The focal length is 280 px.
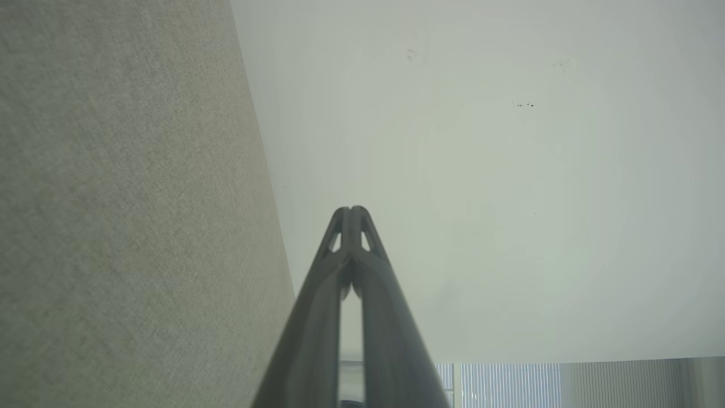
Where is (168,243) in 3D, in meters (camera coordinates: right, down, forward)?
(-0.138, 0.036, 0.196)

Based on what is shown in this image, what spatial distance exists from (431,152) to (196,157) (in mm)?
522

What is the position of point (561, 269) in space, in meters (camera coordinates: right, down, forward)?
(0.625, 0.234, 0.840)

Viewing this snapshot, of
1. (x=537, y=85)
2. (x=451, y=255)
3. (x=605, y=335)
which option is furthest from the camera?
(x=605, y=335)

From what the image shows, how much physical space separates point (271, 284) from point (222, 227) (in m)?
0.167

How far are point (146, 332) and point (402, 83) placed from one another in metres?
0.545

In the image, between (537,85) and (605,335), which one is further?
(605,335)

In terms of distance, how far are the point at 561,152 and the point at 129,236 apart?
0.771 metres

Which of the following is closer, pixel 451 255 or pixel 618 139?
pixel 618 139

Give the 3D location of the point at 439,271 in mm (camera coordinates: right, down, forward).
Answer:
(253, 245, 882)

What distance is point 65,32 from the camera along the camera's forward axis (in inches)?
4.88

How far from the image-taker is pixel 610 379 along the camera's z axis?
41.52 inches

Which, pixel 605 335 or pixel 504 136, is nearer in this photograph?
pixel 504 136

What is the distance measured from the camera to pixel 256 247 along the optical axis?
351 mm

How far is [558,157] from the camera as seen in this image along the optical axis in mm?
634

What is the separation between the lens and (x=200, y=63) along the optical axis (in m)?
0.234

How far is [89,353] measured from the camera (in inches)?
5.53

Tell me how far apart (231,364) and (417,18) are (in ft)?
1.930

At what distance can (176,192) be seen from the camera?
0.669 ft

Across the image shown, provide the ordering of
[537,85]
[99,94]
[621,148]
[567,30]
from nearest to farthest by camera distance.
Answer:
1. [99,94]
2. [567,30]
3. [537,85]
4. [621,148]

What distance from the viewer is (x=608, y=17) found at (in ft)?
1.531

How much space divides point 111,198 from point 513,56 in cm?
63.1

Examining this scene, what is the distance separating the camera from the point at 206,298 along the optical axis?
243 mm
